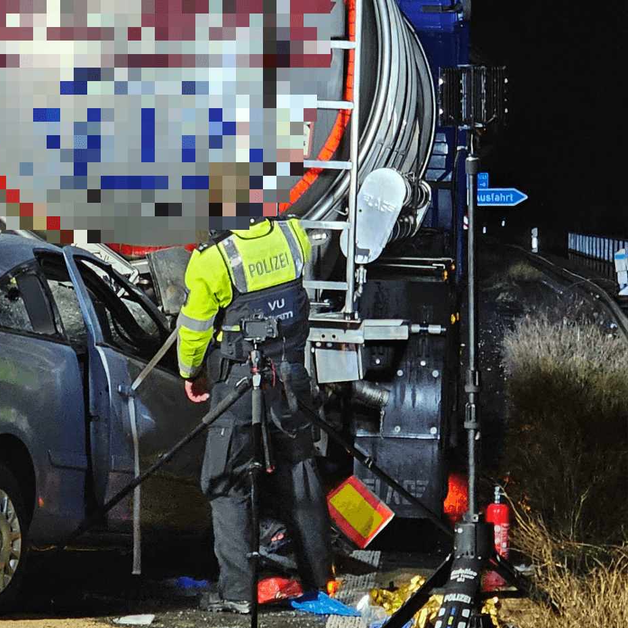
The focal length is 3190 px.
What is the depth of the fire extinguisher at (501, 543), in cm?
1135.2
